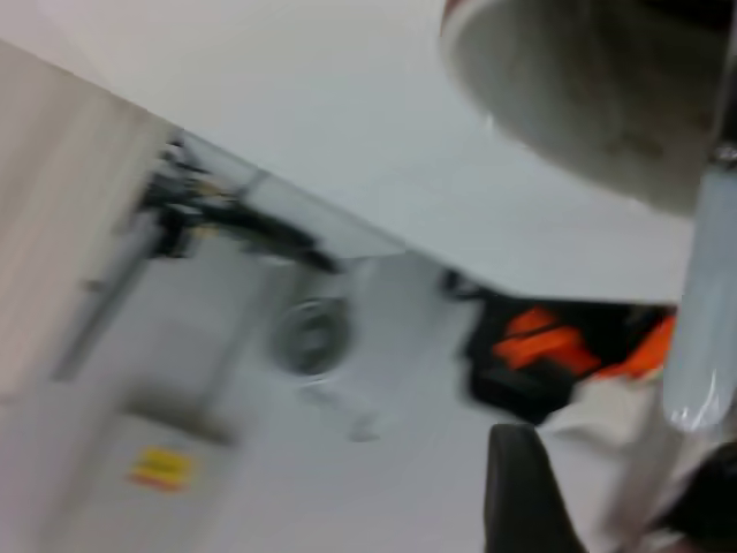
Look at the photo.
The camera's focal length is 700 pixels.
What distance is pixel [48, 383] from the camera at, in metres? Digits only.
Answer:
3.207
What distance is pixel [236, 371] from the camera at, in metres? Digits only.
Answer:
3.396
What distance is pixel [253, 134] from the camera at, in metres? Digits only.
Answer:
0.615
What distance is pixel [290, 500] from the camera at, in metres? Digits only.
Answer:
3.469
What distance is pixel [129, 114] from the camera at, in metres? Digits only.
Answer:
0.696
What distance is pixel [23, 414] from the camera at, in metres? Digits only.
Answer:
3.186
